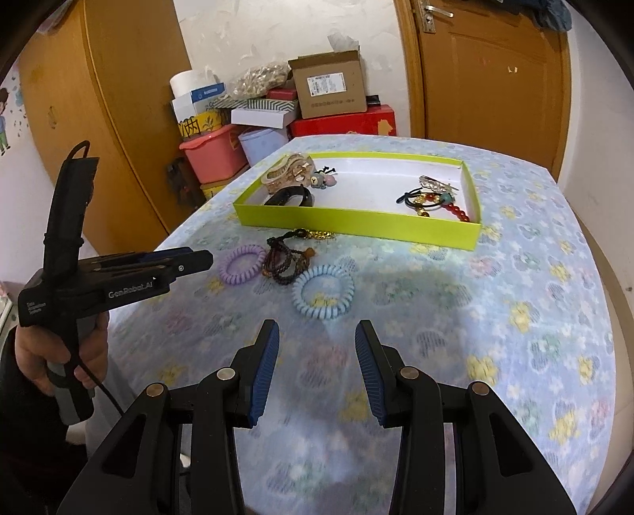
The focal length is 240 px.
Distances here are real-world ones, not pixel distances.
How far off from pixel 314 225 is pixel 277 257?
53mm

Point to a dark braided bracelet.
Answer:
[287,261]

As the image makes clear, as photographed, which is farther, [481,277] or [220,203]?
[220,203]

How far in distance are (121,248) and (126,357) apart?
0.681 meters

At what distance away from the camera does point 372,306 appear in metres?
0.185

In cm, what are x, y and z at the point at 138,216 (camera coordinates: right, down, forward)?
(-63.0, -17.4, 68.4)

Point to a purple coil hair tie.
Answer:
(241, 264)

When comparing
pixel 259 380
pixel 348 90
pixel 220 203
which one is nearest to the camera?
pixel 259 380

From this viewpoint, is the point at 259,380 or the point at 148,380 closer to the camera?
the point at 259,380

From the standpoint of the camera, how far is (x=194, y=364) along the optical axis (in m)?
0.173

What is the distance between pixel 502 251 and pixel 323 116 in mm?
811

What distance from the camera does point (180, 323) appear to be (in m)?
0.207

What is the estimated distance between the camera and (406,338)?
160 mm

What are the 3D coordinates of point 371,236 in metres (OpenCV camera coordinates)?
(0.056, -0.029, 0.238)

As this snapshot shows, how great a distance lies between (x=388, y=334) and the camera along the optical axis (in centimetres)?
16.6

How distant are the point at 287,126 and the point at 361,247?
790mm

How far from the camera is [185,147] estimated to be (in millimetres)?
777

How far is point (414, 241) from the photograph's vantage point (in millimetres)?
221

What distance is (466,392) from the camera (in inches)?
2.56

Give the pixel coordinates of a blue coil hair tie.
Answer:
(323, 292)

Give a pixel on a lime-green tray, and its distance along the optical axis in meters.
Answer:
[357, 223], 0.233 meters

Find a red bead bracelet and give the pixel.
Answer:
(458,210)
